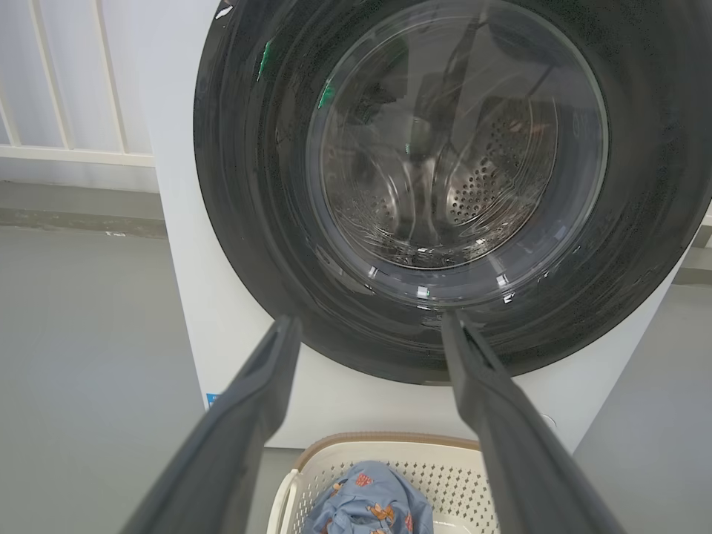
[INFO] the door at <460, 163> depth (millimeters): 376
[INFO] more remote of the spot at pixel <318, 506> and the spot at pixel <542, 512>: spot at pixel <318, 506>
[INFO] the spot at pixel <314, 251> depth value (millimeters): 381
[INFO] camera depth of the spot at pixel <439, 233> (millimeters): 415
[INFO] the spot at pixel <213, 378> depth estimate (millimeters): 481
